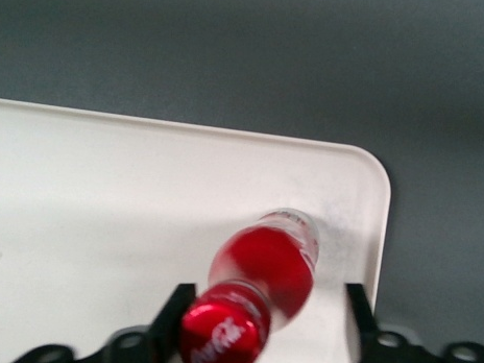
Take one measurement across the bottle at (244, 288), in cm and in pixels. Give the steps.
Real span ≈ 4.6 cm
Opposite edges: (213, 261), (285, 324)
Span in pixels = √((285 - 213)² + (324 - 261)²) = 96 px
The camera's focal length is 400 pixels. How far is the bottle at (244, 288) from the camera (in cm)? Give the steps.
Distance = focal length × real span / span in pixels = 400 × 4.6 / 96 = 19.2 cm
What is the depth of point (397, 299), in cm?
29.4
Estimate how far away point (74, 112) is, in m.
0.321
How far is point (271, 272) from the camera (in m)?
0.188
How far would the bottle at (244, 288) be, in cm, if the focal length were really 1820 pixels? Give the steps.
Distance = focal length × real span / span in pixels = 1820 × 4.6 / 96 = 87.2 cm
